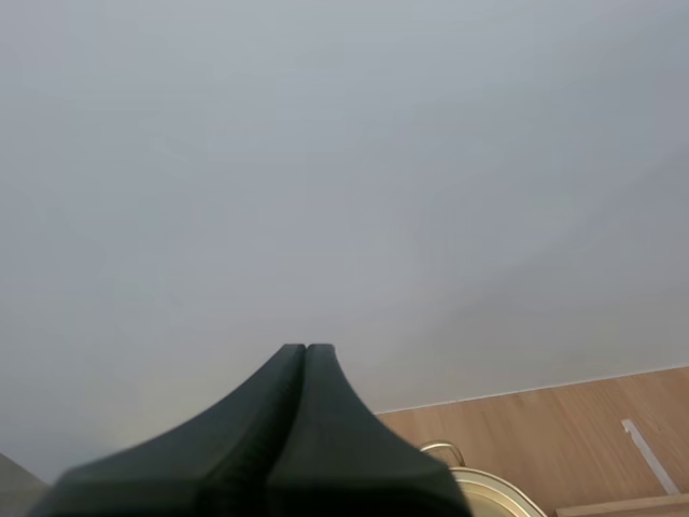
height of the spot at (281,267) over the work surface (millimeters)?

269 mm

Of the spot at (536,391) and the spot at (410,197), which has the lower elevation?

the spot at (536,391)

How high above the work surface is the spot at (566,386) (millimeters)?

0 mm

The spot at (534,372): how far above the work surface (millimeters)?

35 mm

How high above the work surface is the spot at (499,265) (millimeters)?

227 mm

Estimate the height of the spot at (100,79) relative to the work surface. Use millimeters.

454 mm

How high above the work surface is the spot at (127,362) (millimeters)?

173 mm

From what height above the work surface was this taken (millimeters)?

503 mm

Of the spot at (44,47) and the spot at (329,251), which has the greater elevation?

the spot at (44,47)

